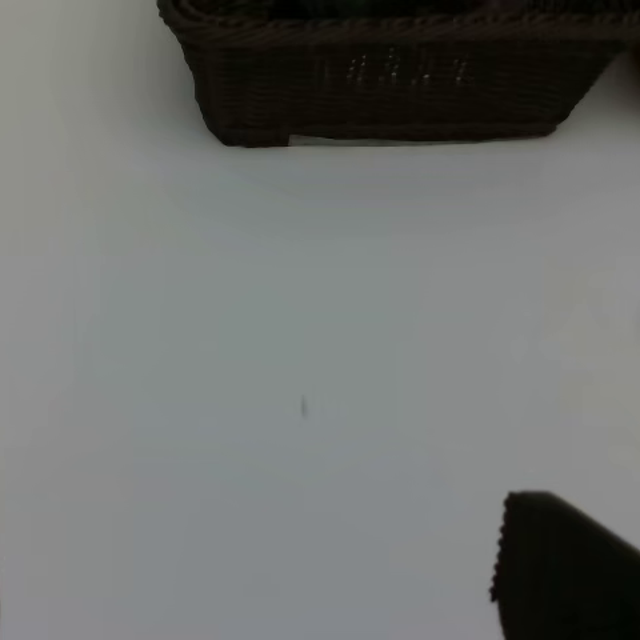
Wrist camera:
Input: In this wrist-cam shot, is the dark basket seen at 475,74 on the left or the right side of the fingers?
Output: right
Input: Ignoring left-right and up-down, how far ahead of the fingers along the approach axis is the dark basket seen at 475,74? (Unit: cm)
Output: 40.6
Input: Seen from my wrist camera, is the dark basket seen at 475,74 above or below my line, and how far? (Unit: cm)
Output: 2.3 up
